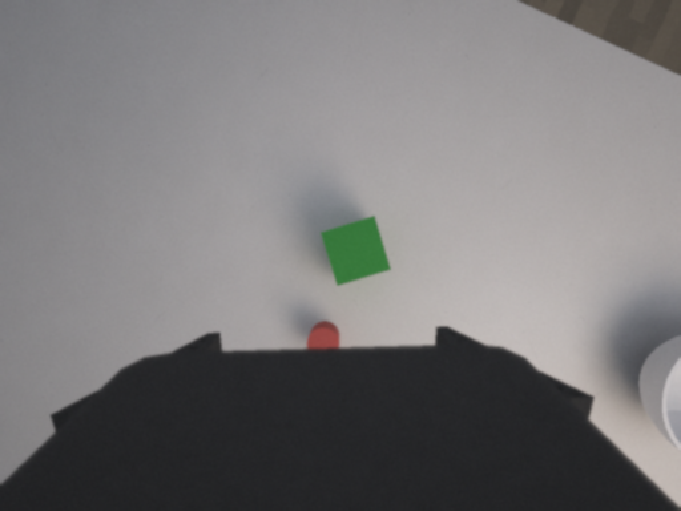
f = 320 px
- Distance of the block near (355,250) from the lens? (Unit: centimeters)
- It's 22.4 cm away.
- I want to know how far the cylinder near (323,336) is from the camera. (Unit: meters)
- Depth: 0.244 m.
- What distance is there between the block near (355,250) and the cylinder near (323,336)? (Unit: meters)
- About 0.072 m apart.
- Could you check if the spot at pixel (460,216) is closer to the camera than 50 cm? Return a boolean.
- true
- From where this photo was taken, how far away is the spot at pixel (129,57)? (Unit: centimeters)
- 25.9 cm.
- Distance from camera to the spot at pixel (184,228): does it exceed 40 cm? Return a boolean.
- false
